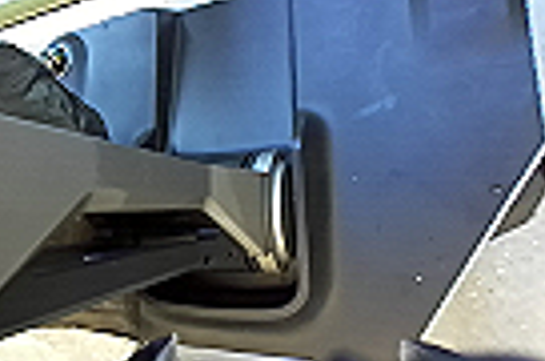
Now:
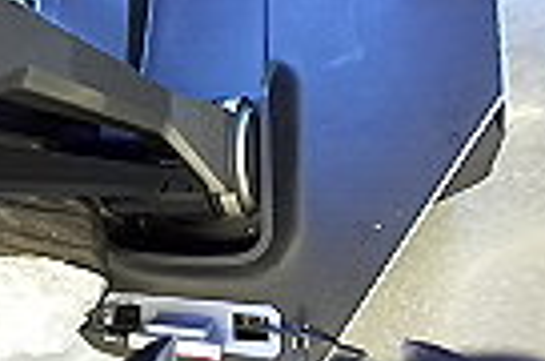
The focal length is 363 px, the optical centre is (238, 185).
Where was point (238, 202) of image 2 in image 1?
[274, 259]
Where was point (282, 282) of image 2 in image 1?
[320, 336]
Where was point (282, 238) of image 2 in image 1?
[318, 294]
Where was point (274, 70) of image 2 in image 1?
[303, 122]
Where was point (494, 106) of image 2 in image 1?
[538, 154]
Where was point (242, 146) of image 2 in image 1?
[277, 202]
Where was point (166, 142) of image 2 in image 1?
[206, 215]
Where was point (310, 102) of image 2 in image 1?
[343, 152]
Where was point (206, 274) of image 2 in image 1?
[242, 326]
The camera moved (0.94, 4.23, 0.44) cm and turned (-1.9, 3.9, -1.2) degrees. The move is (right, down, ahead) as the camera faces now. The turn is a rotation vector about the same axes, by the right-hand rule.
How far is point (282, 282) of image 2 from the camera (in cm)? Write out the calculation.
Same point in image 1: (320, 336)
Lens distortion: small
Without the rotation = (320, 336) rotated by (1.9, -3.9, 1.2) degrees = (291, 322)
Disparity in y = 322 − 282 = 40 px
Pixels from centre = 322 − 185 = 137 px
Depth = (focal length × move down − pixels from centre × move ahead) / disparity = (363 × 4.23 − 137 × 0.44) / 40 = (1535.49 − 60.28) / 40 = 1475.21 / 40 = 36.9 cm
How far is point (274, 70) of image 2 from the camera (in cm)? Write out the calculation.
Same point in image 1: (303, 122)
Lens distortion: small
Without the rotation = (303, 122) rotated by (1.9, -3.9, 1.2) degrees = (280, 111)
Disparity in y = 111 − 70 = 41 px
Pixels from centre = 111 − 185 = -74 px
Depth = (focal length × move down − pixels from centre × move ahead) / disparity = (363 × 4.23 − (-74) × 0.44) / 41 = (1535.49 − (-32.56)) / 41 = 1568.05 / 41 = 38.2 cm
